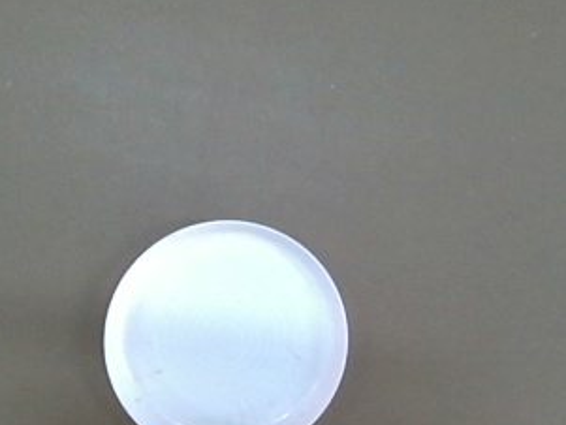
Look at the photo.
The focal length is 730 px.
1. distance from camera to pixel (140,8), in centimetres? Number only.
55.1
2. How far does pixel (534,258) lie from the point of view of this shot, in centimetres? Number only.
59.3
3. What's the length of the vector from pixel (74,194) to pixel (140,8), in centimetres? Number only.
14.6
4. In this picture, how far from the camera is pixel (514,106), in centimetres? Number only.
58.9
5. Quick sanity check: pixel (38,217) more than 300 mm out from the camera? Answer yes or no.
yes
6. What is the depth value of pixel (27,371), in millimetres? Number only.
542
